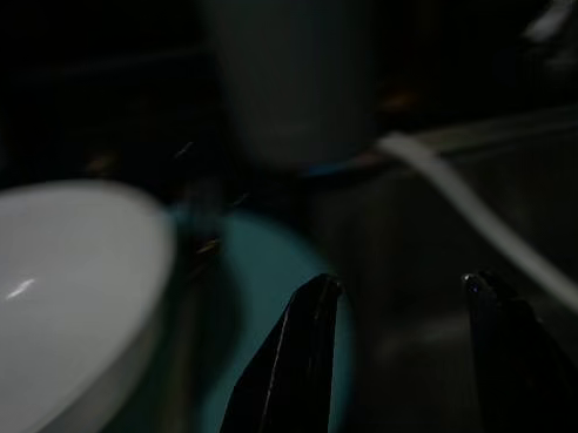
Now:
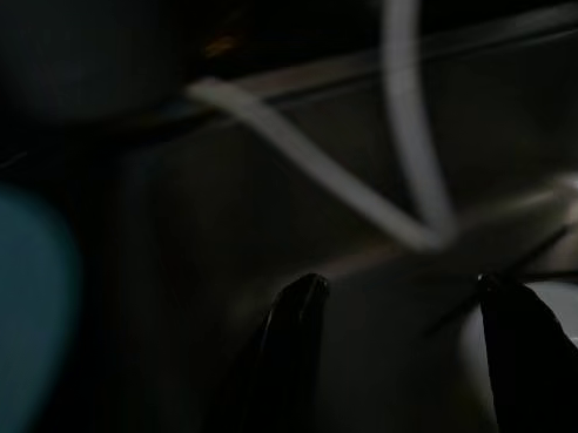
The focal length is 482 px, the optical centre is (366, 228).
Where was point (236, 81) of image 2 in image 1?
[417, 135]
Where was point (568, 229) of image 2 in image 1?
out of view
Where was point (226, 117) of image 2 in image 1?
[406, 168]
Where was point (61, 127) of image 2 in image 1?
[273, 170]
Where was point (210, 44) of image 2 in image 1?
[398, 99]
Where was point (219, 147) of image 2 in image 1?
[395, 195]
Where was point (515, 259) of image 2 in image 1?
out of view
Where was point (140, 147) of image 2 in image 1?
[329, 190]
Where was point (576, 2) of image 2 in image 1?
out of view
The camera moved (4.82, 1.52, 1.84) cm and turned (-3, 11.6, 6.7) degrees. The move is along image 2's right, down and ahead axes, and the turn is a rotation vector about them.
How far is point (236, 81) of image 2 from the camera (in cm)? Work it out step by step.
Match in image 1: (417, 135)
Lens distortion: small
With the camera's turn undone = (417, 135) rotated by (3, -11.6, -6.7) degrees = (306, 109)
Disparity in x = 306 - 236 = 70 px
Pixels from centre = 306 - 366 = -60 px
Depth = (focal length * move right - pixels from centre * move ahead) / disparity = (482 * 4.82 - (-60) * 1.84) / 70 = (2323.24 - (-110.4)) / 70 = 2433.64 / 70 = 34.8 cm
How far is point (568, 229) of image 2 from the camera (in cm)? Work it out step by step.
Match in image 1: out of view, so can't triangulate
Depth: about 49.6 cm
